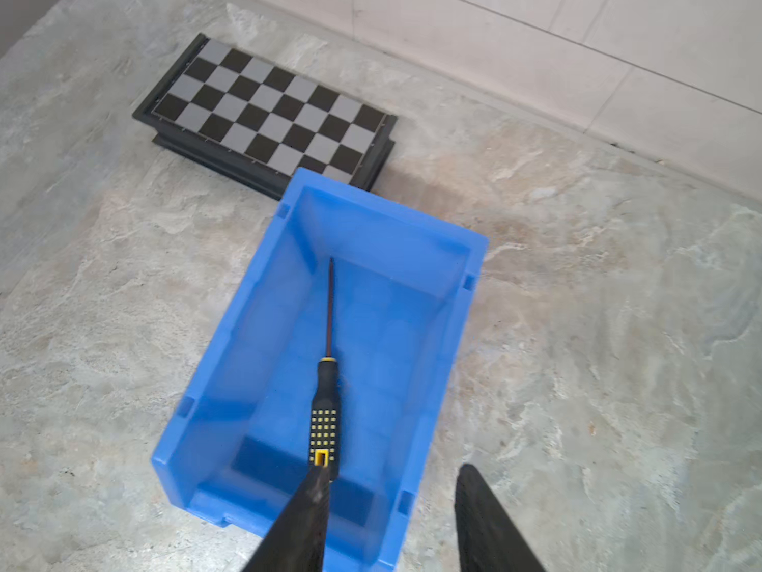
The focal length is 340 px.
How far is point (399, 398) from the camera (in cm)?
32.0
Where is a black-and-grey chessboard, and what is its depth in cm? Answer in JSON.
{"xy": [246, 116], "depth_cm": 38.0}
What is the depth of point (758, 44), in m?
0.309
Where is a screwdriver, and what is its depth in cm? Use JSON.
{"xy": [323, 433], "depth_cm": 29.2}
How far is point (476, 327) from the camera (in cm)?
34.6
